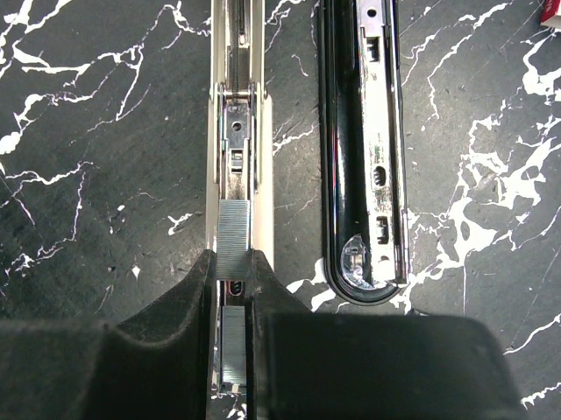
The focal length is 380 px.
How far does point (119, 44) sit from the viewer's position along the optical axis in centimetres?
19.2

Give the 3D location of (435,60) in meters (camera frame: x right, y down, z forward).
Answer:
(0.077, -0.075, 0.196)

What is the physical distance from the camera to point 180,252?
0.644ft

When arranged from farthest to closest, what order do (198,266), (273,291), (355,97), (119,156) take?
1. (119,156)
2. (355,97)
3. (198,266)
4. (273,291)

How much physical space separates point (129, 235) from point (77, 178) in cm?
4.1

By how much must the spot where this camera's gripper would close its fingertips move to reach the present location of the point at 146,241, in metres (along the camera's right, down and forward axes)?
(-0.052, -0.002, 0.048)

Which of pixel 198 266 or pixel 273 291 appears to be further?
pixel 198 266

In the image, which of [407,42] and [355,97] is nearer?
[355,97]

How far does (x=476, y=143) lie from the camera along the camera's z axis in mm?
198

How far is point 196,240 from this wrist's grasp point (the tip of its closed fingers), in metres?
0.06

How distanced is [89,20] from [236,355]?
0.18 m

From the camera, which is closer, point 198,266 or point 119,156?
point 198,266

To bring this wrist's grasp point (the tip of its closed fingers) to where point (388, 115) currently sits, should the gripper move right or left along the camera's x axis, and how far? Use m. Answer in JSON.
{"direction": "right", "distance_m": 0.065}

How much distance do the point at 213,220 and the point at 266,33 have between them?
10.3 centimetres

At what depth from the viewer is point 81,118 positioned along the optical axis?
193 mm

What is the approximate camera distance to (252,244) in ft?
0.51

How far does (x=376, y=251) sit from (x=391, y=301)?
0.05 meters

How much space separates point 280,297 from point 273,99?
0.417 feet

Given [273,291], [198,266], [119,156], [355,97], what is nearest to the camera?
[273,291]

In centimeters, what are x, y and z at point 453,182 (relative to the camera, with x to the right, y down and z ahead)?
(8.7, -1.4, 19.8)

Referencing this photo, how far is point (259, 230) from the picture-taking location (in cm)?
16.7

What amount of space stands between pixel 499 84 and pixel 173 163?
0.556ft

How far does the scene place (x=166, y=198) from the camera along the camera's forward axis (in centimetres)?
19.5

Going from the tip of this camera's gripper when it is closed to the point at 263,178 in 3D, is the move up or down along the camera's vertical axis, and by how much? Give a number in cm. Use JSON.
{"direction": "up", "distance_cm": 3.3}

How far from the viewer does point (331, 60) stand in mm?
186

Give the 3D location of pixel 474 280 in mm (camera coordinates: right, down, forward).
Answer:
(99, 36, 200)

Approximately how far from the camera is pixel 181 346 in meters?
0.06
